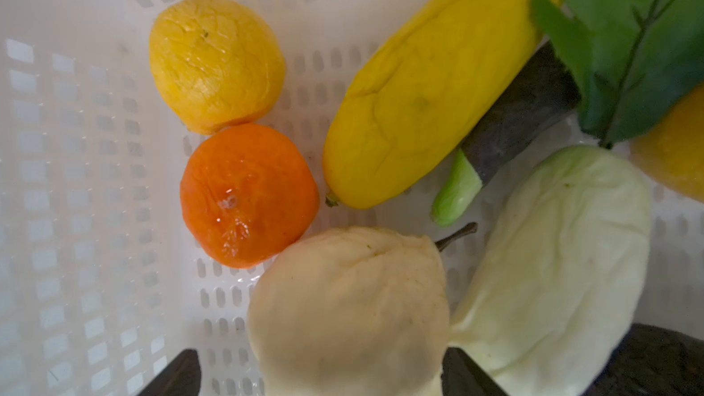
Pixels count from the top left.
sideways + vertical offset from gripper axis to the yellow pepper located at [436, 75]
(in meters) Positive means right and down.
0.042, -0.075
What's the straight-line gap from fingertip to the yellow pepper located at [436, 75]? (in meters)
0.099
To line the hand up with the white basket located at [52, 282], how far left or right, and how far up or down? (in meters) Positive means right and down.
-0.098, -0.010
